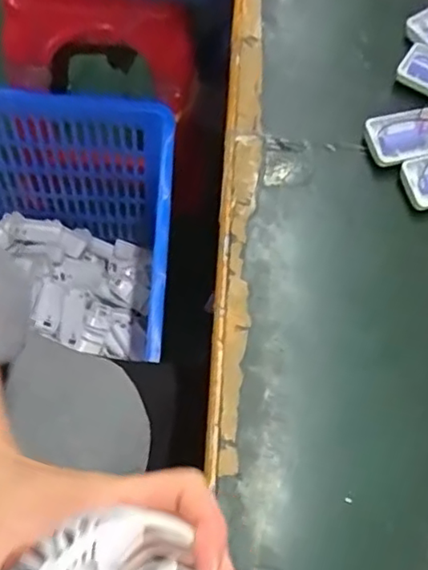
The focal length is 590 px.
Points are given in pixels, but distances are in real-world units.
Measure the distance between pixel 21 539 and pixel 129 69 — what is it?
134.6cm

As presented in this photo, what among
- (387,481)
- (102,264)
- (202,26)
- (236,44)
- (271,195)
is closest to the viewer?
(387,481)

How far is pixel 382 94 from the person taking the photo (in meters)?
0.58

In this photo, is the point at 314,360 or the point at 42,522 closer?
the point at 42,522

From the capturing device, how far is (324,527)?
0.39 m

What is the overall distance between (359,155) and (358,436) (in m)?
0.26

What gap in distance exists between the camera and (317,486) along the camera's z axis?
404 millimetres

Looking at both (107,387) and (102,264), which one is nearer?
(107,387)

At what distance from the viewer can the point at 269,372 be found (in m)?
0.45

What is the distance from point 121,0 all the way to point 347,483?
79.4 cm

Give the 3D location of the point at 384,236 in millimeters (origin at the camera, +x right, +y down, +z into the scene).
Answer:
(141, -36, 510)

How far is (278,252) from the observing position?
0.50 m

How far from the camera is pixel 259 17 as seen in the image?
1.999ft

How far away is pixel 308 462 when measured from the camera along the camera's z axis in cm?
41.2

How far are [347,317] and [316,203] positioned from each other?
116 mm

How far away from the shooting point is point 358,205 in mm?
531

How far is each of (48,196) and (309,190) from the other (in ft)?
2.28

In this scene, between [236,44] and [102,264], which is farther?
[102,264]

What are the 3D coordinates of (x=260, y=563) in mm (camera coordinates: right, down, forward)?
(32, 189, 374)

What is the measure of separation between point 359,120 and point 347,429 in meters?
0.28

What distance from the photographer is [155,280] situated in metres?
0.84

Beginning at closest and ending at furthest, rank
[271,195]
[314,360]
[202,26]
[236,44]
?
[314,360], [271,195], [236,44], [202,26]

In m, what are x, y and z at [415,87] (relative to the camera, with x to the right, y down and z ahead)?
(0.179, -0.167, 0.580)
